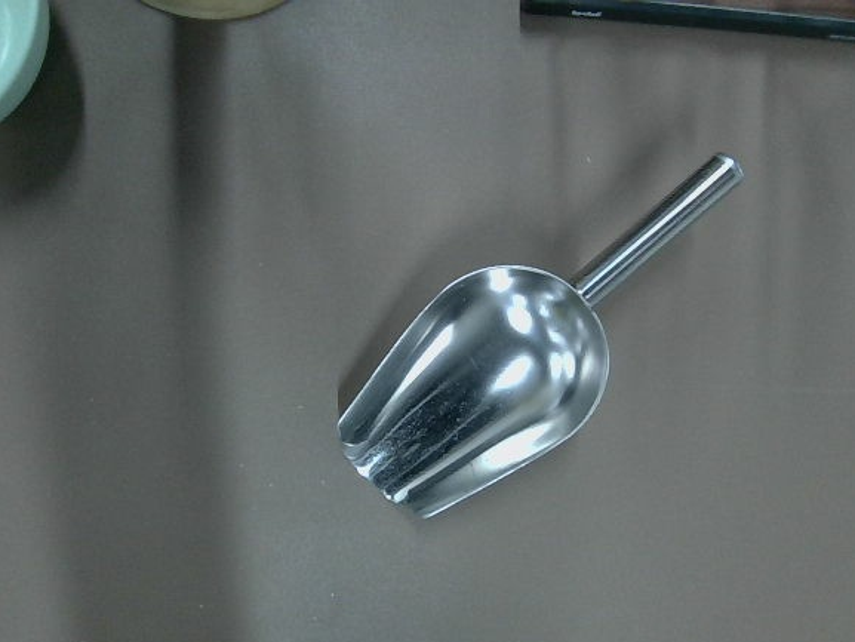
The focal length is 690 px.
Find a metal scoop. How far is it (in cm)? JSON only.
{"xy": [495, 374], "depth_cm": 35.0}
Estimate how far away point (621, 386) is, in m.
0.38
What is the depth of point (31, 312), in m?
0.34
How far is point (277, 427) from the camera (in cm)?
36.0
